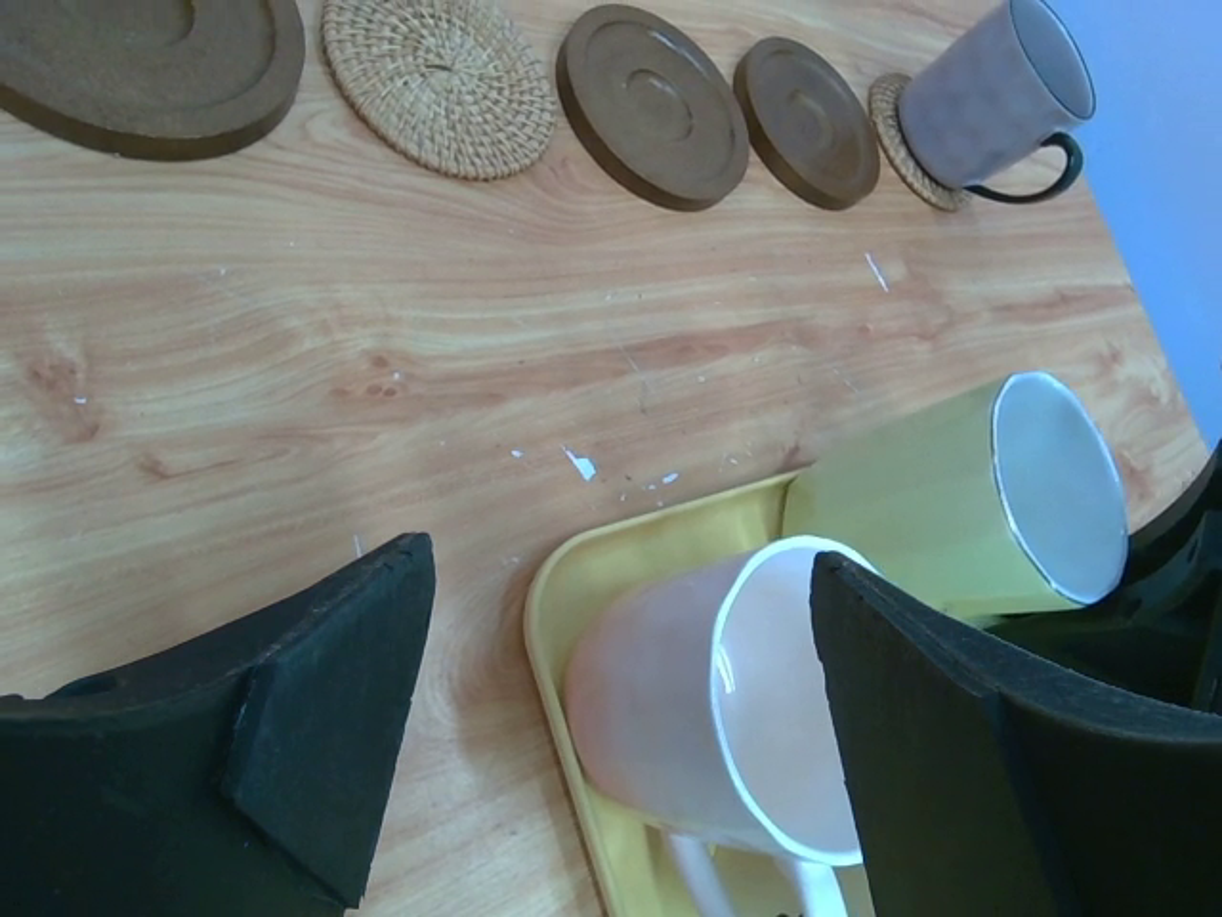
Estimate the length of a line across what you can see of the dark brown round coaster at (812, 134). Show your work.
Physical size ~ 10.6 cm
Edges: (754, 46), (857, 200)
Size in pixels = sqrt((857 - 754)**2 + (200 - 46)**2) = 185 px
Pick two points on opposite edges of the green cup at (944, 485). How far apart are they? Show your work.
Physical size ~ 7.8 cm
Edges: (916, 414), (994, 613)
Size in pixels = sqrt((994 - 916)**2 + (613 - 414)**2) = 214 px
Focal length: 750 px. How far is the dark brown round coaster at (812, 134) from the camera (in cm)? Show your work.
Depth = focal length * physical size / size in pixels = 750 * 10.6 / 185 = 43.0 cm
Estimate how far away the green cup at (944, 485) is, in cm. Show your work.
Depth = focal length * physical size / size in pixels = 750 * 7.8 / 214 = 27.3 cm
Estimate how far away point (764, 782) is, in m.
0.251
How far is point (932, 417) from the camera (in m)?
0.281
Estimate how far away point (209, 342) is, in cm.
23.1
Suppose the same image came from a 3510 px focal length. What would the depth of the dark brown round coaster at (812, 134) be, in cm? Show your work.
Depth = focal length * physical size / size in pixels = 3510 * 10.6 / 185 = 201.1 cm
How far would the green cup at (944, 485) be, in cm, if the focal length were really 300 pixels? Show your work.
Depth = focal length * physical size / size in pixels = 300 * 7.8 / 214 = 10.9 cm
